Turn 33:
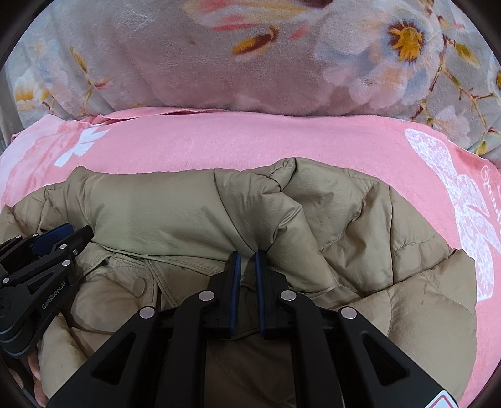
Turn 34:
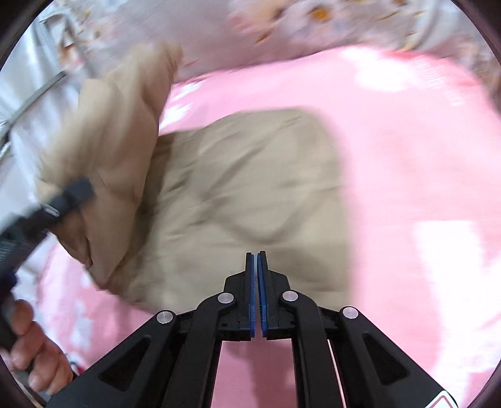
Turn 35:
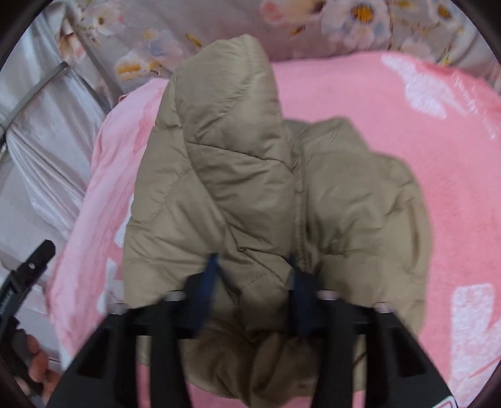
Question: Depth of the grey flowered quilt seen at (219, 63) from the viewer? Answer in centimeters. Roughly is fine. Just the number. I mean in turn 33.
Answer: 18

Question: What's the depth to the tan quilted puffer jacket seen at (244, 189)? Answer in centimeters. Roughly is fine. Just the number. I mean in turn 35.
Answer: 11

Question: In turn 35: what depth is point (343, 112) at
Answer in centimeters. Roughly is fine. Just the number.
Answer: 29

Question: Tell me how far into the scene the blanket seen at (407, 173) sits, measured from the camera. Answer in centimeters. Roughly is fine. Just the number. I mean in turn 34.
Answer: 20

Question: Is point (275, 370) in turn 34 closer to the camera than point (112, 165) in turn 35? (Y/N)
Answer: Y

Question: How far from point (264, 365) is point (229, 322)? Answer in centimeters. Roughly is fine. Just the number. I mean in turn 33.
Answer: 3

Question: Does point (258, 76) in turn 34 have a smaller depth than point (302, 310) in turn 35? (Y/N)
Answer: N

